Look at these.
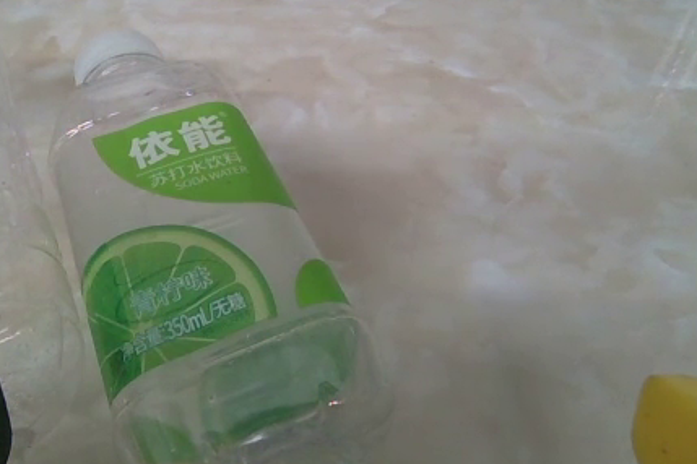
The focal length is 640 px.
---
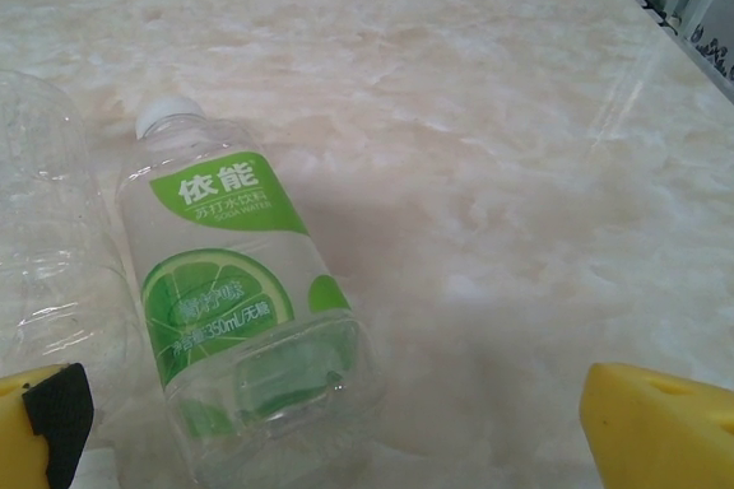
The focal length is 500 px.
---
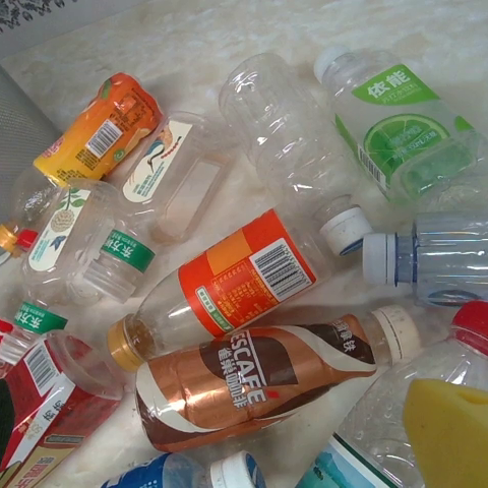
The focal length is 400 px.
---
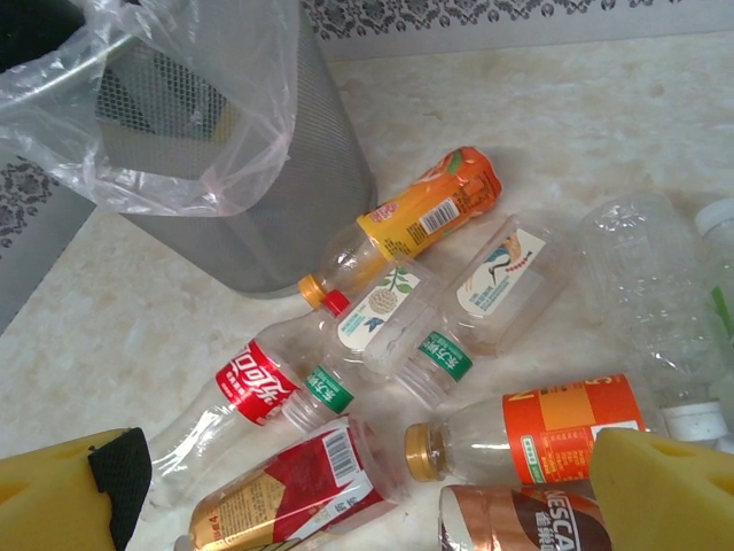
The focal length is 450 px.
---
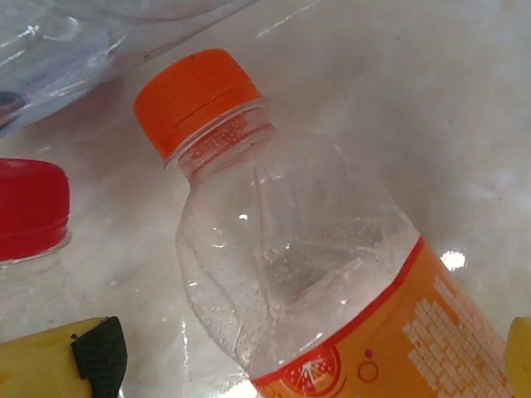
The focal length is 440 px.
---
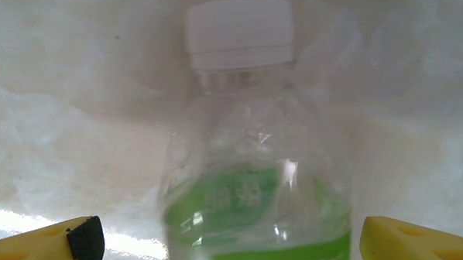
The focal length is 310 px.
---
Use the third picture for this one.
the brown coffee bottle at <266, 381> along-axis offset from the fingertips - 95 millimeters
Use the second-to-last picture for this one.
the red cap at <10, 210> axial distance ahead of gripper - 16 millimeters
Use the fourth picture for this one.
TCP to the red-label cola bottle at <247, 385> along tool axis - 221 millimeters
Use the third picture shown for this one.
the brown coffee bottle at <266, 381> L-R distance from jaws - right 33 millimeters
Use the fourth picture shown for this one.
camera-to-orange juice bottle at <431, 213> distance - 393 millimeters
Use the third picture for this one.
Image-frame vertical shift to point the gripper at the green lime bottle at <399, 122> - up
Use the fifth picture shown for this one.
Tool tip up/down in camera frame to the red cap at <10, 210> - up
